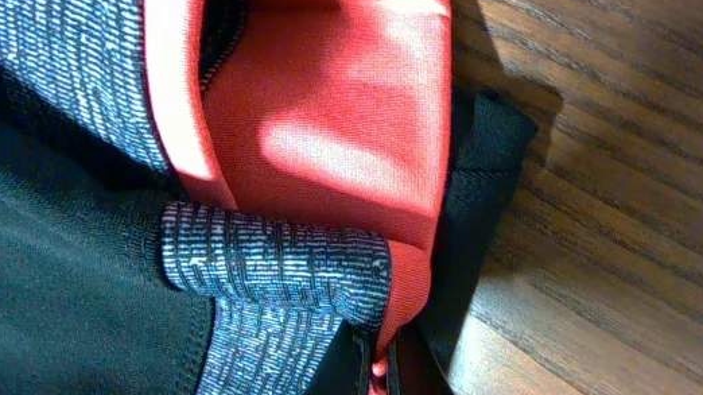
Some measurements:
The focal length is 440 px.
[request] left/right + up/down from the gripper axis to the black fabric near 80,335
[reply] Go 0.09 m to the left and 0.02 m down.
